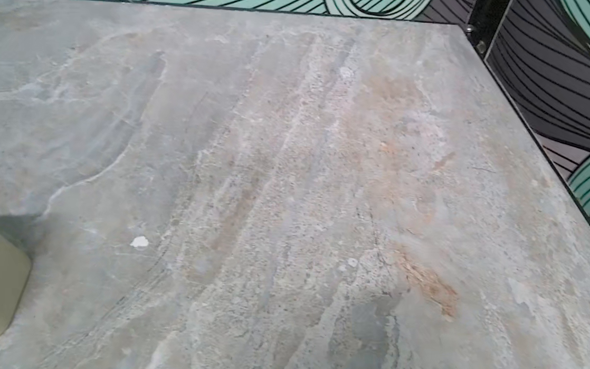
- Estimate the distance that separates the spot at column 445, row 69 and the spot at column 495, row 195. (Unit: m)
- That's roughly 0.167 m.
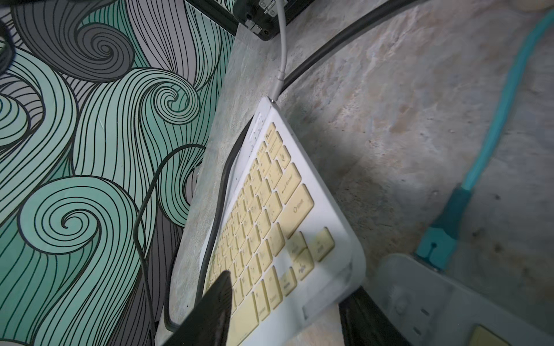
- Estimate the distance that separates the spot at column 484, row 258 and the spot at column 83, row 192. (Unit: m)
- That's roughly 0.543 m.
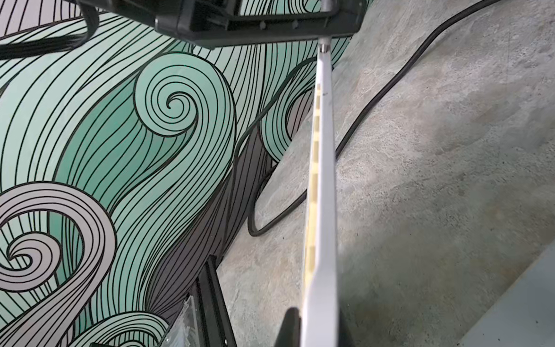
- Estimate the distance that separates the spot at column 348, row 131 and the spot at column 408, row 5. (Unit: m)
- That's roughly 0.207 m.
